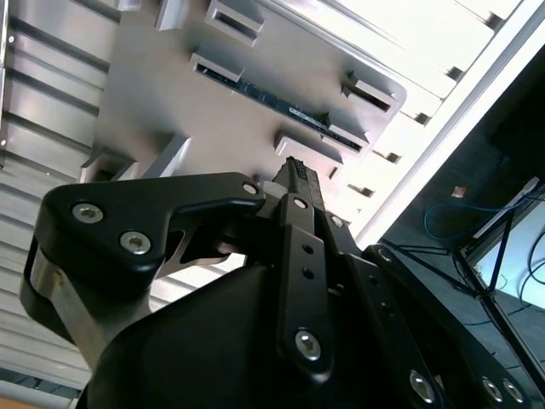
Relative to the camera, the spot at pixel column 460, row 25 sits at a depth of 239mm.
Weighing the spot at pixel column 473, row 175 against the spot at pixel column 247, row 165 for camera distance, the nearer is the spot at pixel column 247, row 165.
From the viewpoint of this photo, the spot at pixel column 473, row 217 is 1323mm away.
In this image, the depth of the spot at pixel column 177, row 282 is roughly 388mm.
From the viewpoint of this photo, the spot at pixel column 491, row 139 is 1150mm away.
